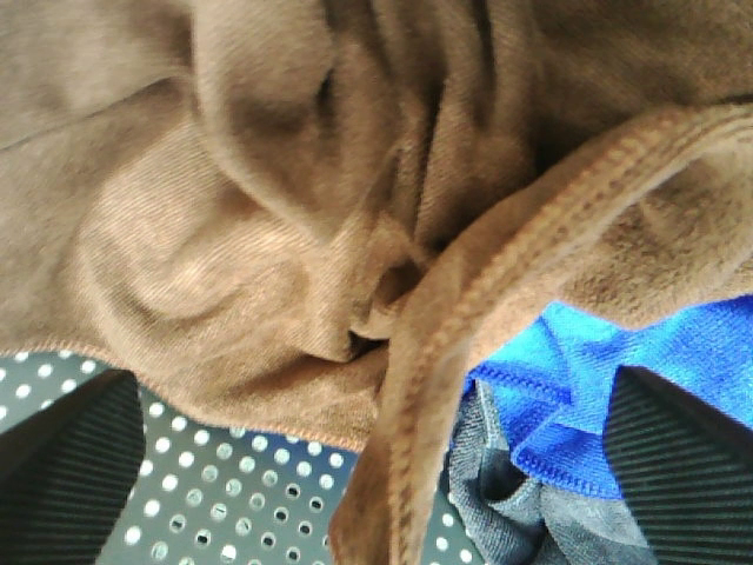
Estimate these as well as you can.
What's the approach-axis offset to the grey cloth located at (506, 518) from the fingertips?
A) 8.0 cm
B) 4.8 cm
A)

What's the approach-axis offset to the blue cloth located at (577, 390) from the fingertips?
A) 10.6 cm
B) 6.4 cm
B)

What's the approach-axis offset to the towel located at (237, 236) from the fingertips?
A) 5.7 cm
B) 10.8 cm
A)

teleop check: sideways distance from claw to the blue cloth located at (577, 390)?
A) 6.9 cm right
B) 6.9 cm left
A)

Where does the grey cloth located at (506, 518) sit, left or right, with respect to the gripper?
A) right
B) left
A)

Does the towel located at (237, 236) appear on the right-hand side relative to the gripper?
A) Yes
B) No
B)

